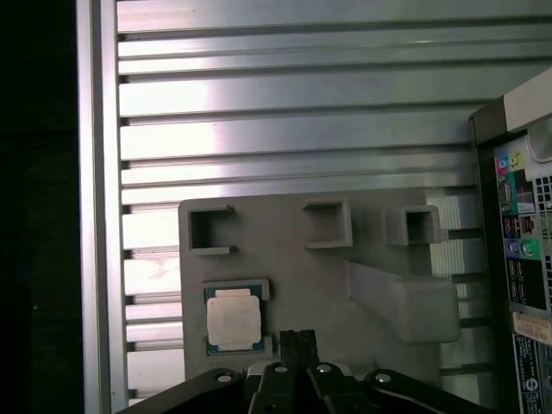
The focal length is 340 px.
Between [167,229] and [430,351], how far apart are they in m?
0.253

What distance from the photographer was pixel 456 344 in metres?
0.300

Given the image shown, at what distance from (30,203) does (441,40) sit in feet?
4.175

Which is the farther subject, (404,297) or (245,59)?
(245,59)

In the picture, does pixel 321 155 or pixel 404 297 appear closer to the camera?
pixel 404 297

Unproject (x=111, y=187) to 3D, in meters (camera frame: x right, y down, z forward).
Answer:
(-0.145, -0.021, 0.302)

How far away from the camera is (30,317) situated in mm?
1108

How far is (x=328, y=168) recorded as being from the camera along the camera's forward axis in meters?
0.309

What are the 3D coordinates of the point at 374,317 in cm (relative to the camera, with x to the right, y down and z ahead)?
(8.6, 9.2, 29.4)

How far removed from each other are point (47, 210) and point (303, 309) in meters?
1.149

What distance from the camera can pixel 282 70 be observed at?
0.314m

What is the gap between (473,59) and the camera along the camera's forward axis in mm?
318

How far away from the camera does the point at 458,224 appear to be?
0.306m

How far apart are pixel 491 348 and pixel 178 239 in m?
0.292

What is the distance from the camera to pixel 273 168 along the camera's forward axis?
0.308 m

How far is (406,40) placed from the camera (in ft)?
1.041

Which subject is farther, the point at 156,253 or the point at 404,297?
the point at 156,253

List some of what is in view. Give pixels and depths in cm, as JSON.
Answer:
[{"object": "cpu", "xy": [232, 317], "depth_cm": 27.6}]
